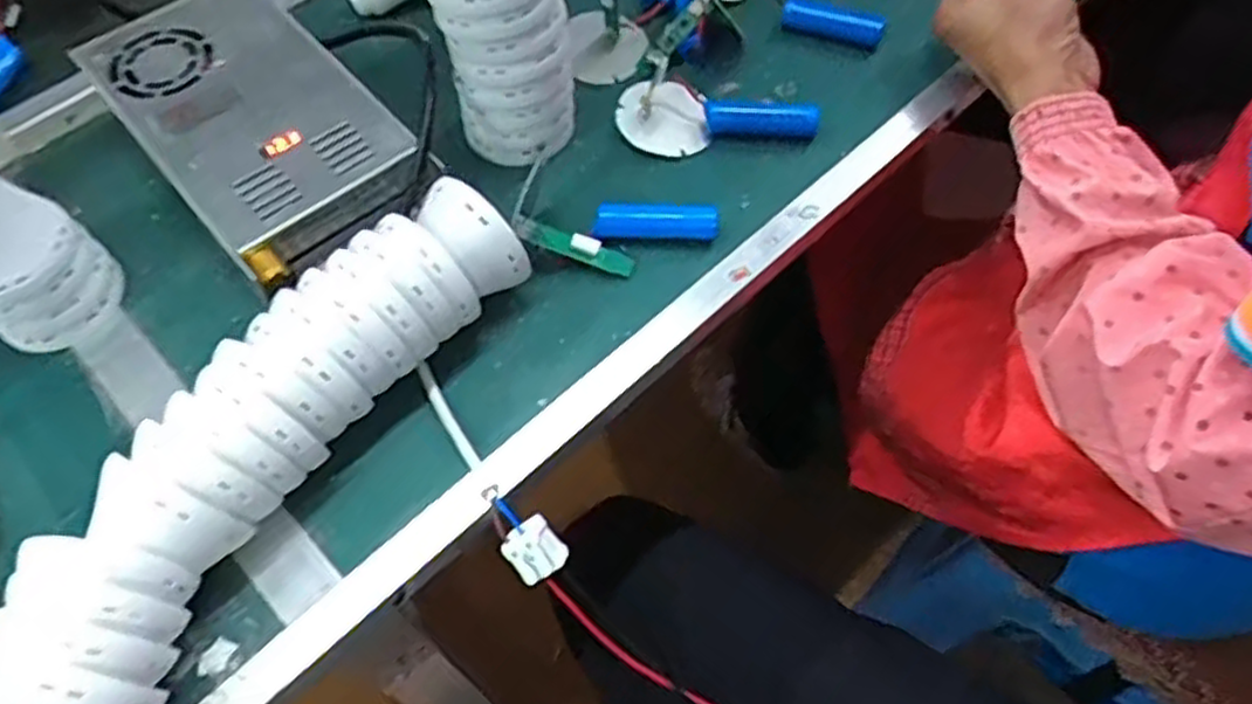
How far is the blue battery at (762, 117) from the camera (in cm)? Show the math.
Endpoints: (705, 117), (820, 121)
Actual size ≈ 7.1 cm
Size in the image = √((820 - 705)² + (121 - 117)²) = 115 px
Focal length ≈ 850 px
Distance from the camera = focal length · actual size / size in the image = 850 · 7.1 / 115 = 52.5 cm
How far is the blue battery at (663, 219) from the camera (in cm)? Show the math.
Endpoints: (593, 222), (719, 223)
Actual size ≈ 7.1 cm
Size in the image = √((719 - 593)² + (223 - 222)²) = 126 px
Distance from the camera = focal length · actual size / size in the image = 850 · 7.1 / 126 = 47.9 cm
